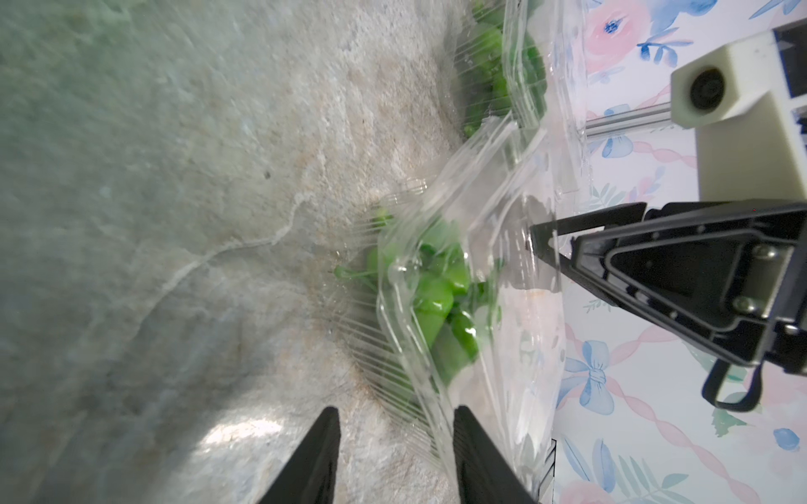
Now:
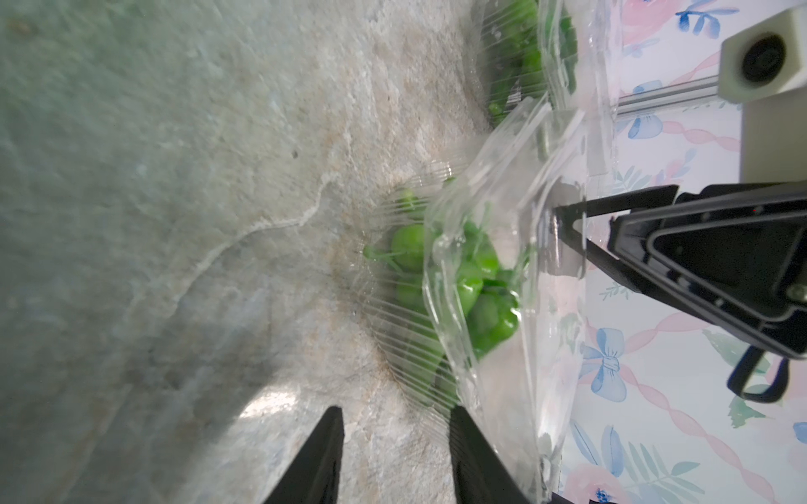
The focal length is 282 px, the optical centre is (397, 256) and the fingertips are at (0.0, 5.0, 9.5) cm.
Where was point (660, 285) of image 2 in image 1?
[622, 300]
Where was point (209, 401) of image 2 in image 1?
[172, 426]
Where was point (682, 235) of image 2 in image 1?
[638, 252]
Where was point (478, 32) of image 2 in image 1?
[451, 60]
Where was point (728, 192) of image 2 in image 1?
[676, 212]
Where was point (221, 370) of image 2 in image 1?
[186, 393]
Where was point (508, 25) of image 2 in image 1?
[478, 54]
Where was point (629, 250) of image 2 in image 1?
[589, 267]
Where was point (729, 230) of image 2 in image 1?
[682, 246]
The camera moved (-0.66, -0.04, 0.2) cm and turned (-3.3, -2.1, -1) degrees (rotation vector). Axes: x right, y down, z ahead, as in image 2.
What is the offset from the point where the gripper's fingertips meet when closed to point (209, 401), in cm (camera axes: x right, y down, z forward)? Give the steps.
Same point in image 1: (172, 426)
Lens distortion: small
With the camera's turn undone = (172, 426) rotated by (3.3, 2.1, 1) degrees = (192, 397)
Parallax in x = 192 - 209 = -17 px
Pixels from centre = 192 - 397 = -205 px
Depth = (focal length · move right - pixels from centre · move ahead) / parallax = (282 · (-0.66) - (-205) · 0.2) / (-17) = (-186.12 - (-41)) / (-17) = -145.12 / (-17) = 8.5 cm
Right of the camera ≈ -5.7 cm
Down from the camera ≈ 4.1 cm
From the fingertips = (right, down, depth) - fingertips = (-5.7, 4.1, 8.5) - (0.0, 5.0, 9.5) = (-5.7, -0.9, -1.0) cm
Between the fingers? no
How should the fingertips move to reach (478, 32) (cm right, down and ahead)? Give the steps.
Same point in image 1: (451, 60)
Lens distortion: small
With the camera's turn undone = (451, 60) rotated by (3.3, 2.1, 1) degrees = (468, 34)
Parallax in x = 468 - 478 = -10 px
Pixels from centre = 468 - 397 = 71 px
Depth = (focal length · move right - pixels from centre · move ahead) / parallax = (282 · (-0.66) - 71 · 0.2) / (-10) = (-186.12 - 14.2) / (-10) = -200.32 / (-10) = 20.0 cm
Right of the camera ≈ 5.8 cm
Down from the camera ≈ -15.0 cm
From the fingertips = (right, down, depth) - fingertips = (5.8, -15.0, 20.0) - (0.0, 5.0, 9.5) = (5.8, -20.0, 10.5) cm
Between the fingers? no
